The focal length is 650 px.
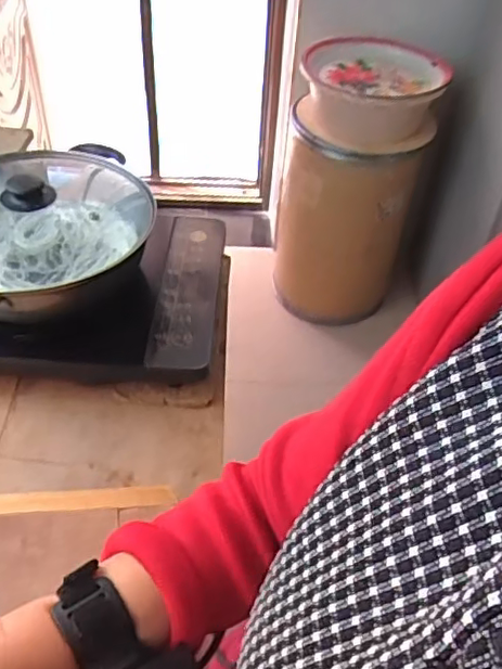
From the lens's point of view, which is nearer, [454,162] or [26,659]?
[26,659]

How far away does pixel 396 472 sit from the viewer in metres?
0.246

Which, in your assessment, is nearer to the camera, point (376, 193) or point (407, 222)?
point (376, 193)

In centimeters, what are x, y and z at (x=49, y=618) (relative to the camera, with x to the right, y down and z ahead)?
(-11.3, 15.9, 36.0)

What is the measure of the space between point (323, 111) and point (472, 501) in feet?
4.833

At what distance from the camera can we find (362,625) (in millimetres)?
227

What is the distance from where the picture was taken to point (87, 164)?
84.7cm

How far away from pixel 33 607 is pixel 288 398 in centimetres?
139.3

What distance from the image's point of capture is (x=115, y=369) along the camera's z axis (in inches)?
27.41

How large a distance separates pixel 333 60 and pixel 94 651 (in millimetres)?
1676

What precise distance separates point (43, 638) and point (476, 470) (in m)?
0.265

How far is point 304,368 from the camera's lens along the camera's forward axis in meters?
1.824

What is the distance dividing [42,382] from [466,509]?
0.615m

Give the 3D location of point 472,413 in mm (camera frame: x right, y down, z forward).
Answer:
(81, 29, 233)

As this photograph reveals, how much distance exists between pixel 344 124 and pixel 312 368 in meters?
0.658

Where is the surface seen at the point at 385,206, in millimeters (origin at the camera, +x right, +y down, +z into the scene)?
(365, -347, 1752)

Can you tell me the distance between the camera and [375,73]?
5.368 ft

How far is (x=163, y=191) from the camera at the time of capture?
2314mm

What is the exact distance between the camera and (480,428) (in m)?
0.228

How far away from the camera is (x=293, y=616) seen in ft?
0.854

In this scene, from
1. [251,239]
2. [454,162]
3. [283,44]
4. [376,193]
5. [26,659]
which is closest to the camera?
[26,659]

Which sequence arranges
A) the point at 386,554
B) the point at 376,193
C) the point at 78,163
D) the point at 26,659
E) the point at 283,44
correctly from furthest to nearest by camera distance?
1. the point at 283,44
2. the point at 376,193
3. the point at 78,163
4. the point at 26,659
5. the point at 386,554

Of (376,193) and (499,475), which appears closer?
(499,475)
